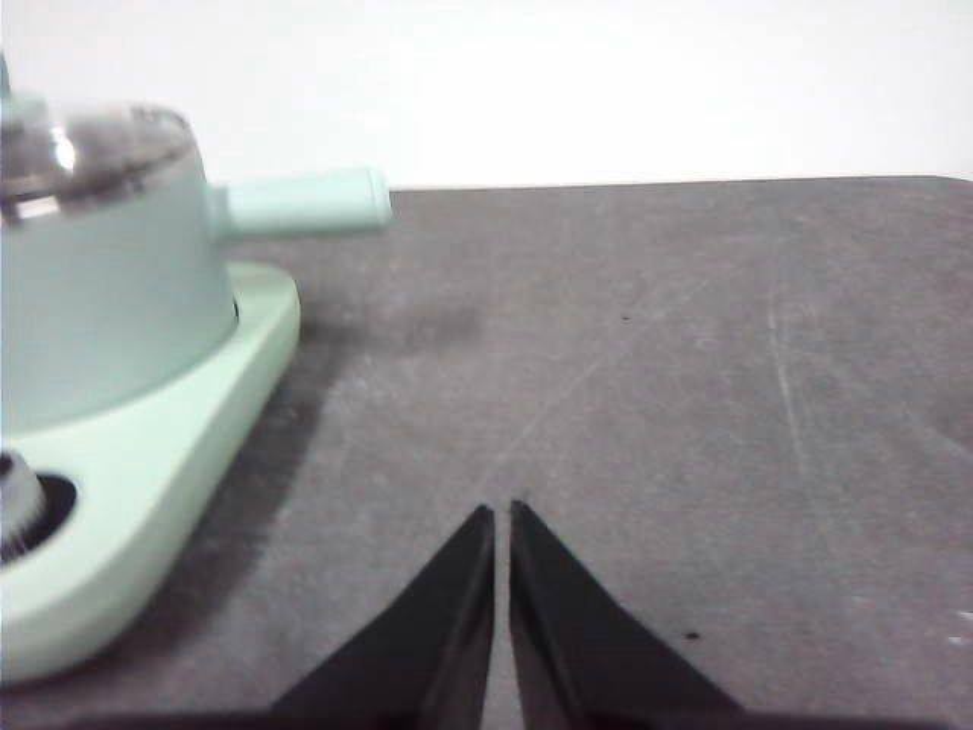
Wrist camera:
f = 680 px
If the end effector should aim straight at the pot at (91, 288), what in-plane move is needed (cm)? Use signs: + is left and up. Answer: (15.6, 0.4)
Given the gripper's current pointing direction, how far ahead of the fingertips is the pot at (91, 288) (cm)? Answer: 15.1
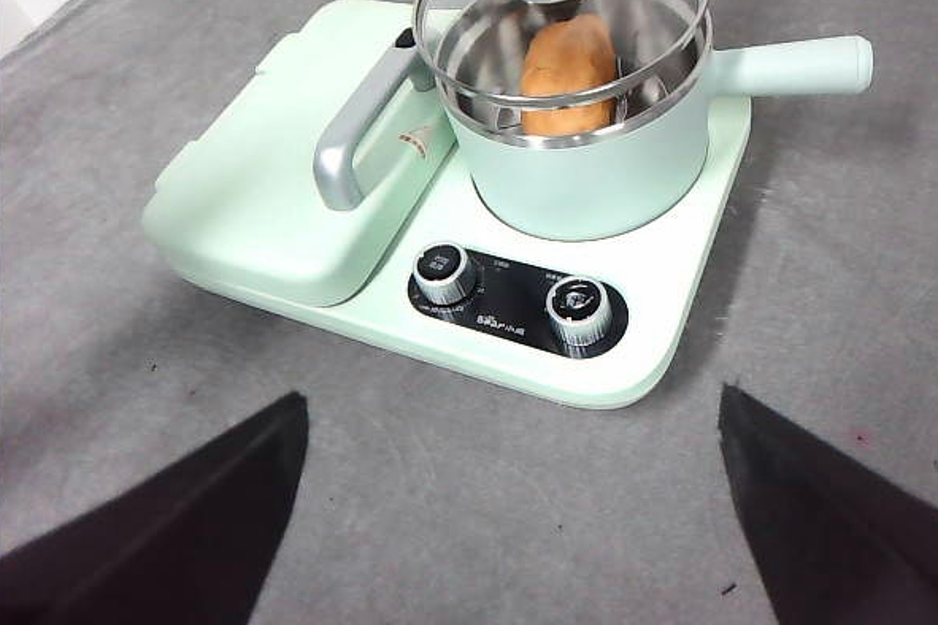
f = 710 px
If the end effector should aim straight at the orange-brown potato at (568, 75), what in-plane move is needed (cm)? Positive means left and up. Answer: (-3.1, 1.5)
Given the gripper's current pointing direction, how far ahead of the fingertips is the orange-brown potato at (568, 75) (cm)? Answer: 29.5
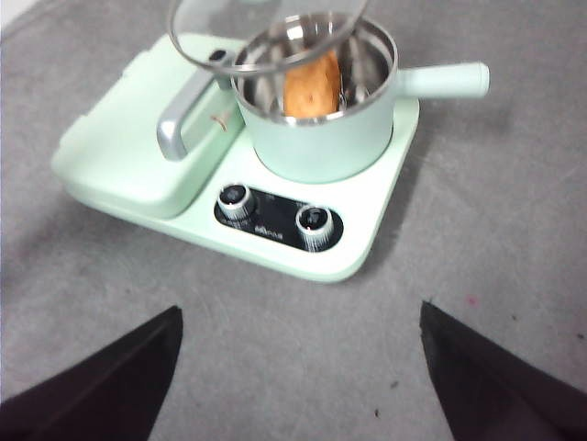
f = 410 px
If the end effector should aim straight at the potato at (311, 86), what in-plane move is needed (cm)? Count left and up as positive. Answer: (-0.9, 4.8)
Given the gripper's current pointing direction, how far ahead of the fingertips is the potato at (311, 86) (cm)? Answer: 29.3
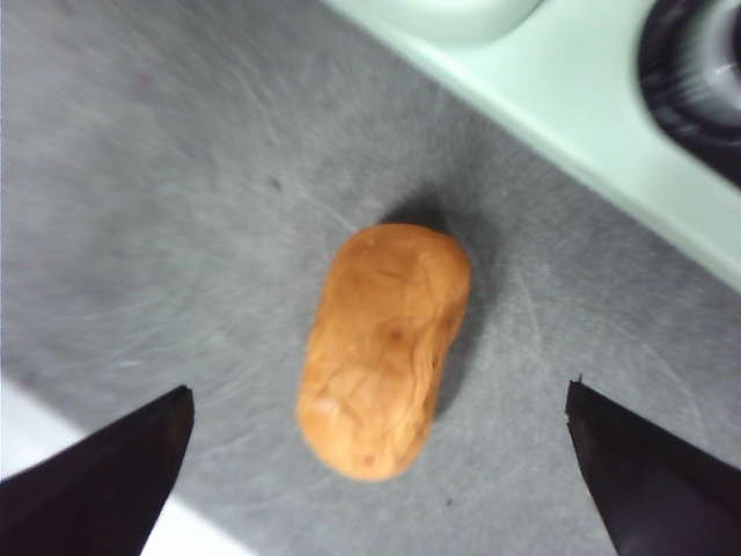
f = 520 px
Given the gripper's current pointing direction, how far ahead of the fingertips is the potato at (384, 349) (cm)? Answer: 4.0
